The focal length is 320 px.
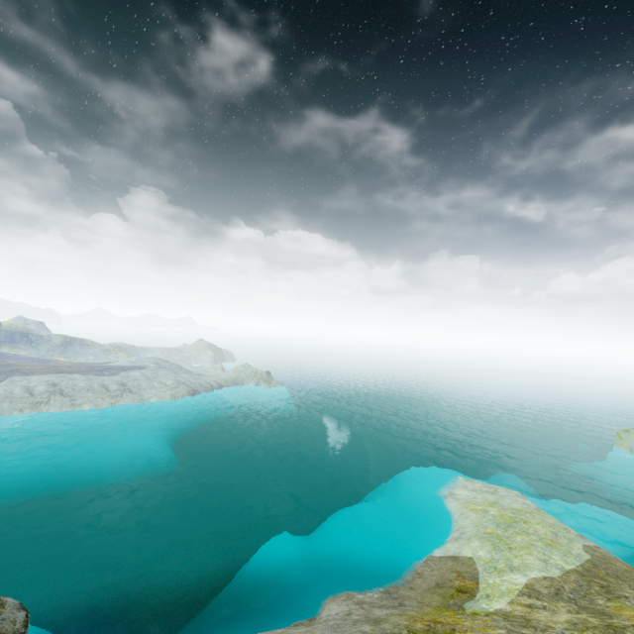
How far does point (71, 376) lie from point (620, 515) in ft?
194

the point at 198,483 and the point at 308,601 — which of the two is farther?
the point at 198,483

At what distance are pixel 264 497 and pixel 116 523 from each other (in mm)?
15998

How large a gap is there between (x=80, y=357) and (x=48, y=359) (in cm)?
503

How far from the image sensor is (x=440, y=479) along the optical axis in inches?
1035

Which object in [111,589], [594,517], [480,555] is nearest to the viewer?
[480,555]

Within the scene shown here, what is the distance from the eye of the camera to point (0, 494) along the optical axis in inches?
1013

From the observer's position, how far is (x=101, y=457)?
3023 centimetres

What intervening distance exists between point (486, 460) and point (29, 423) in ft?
220

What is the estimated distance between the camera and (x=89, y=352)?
63625mm

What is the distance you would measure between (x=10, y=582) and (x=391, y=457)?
4860 centimetres

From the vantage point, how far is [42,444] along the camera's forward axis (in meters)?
31.1

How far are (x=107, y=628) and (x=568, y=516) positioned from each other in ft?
111

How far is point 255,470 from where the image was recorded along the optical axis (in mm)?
46281

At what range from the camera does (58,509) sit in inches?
1069

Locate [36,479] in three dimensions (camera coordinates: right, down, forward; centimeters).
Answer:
(-2425, 1407, 2738)

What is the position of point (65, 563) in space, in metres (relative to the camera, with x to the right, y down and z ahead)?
(-20.44, 20.03, 25.80)

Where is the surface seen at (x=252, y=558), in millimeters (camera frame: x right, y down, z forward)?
(-3793, 14101, 18531)

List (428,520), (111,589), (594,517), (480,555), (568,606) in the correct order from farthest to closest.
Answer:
(111,589) > (594,517) > (428,520) > (480,555) > (568,606)

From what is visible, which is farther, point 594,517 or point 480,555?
point 594,517

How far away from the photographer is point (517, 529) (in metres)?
18.0

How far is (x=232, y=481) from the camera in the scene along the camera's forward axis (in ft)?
138

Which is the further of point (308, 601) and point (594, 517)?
point (594, 517)
